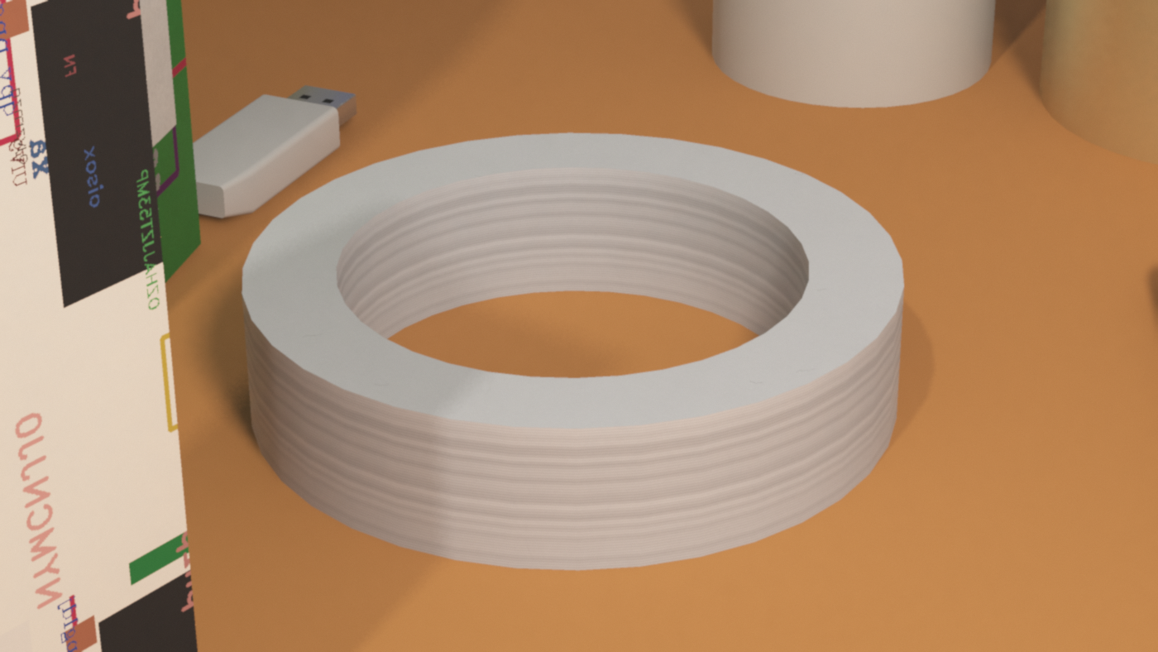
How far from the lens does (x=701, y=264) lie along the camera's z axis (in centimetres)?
45.4

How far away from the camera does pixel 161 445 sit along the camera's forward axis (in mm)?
308

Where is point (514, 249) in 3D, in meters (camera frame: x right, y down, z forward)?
(-0.011, -0.013, 0.459)

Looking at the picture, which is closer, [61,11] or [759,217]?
[61,11]

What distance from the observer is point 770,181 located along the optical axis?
0.45 meters

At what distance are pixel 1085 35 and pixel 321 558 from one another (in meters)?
0.21

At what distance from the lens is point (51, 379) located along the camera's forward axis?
0.955 feet

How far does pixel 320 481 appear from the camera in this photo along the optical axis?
0.40 metres

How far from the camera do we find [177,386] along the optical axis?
0.43 m

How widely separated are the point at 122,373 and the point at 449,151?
6.57 inches

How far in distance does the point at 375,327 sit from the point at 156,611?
13.4cm

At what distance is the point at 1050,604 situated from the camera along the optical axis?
375mm

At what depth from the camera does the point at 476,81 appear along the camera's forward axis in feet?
1.81

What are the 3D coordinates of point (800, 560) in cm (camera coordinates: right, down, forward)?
(3.3, 3.5, 38.6)

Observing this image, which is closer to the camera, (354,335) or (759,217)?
(354,335)

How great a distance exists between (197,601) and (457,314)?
0.10 meters

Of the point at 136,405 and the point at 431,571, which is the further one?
the point at 431,571

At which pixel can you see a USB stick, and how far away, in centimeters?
[267,148], 49.8 centimeters
